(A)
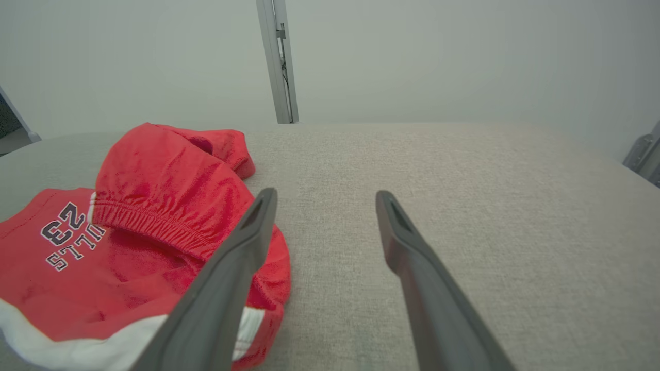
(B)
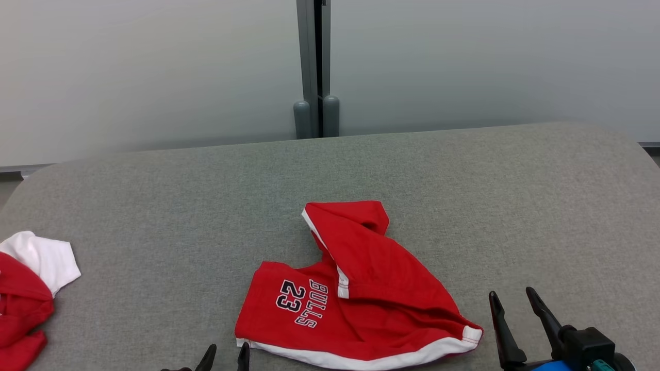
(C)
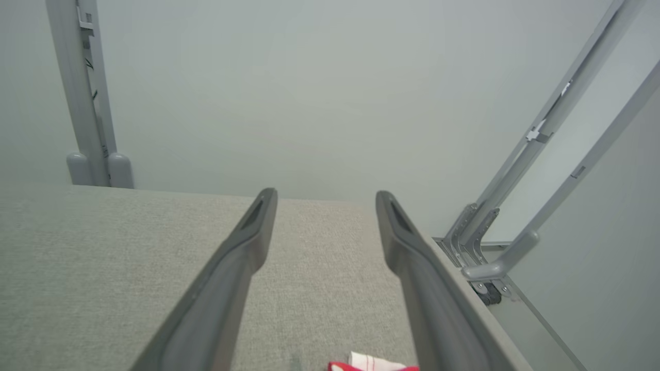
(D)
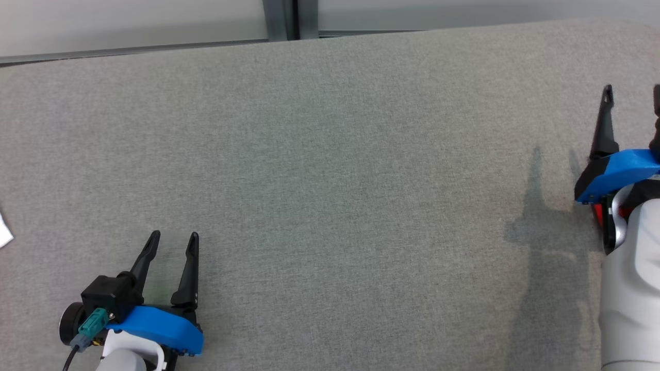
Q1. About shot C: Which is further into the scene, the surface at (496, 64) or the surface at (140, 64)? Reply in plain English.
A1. Probably the surface at (496, 64).

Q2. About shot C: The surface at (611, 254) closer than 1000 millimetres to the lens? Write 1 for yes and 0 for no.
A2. 1

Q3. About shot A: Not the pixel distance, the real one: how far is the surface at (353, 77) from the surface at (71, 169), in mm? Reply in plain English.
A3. roughly 604 millimetres

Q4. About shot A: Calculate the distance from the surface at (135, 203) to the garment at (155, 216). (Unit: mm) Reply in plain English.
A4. About 19 millimetres.

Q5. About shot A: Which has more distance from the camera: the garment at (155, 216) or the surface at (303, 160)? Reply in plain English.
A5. Looks like the surface at (303, 160).

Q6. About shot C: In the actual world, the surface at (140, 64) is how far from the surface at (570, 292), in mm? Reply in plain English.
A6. Around 1074 millimetres, point to point.

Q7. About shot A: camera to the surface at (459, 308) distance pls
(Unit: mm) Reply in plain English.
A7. It's roughly 61 millimetres from the lens.

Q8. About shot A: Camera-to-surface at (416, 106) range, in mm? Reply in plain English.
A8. It's 693 millimetres away.

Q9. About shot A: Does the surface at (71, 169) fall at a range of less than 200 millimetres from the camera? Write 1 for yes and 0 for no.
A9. 0

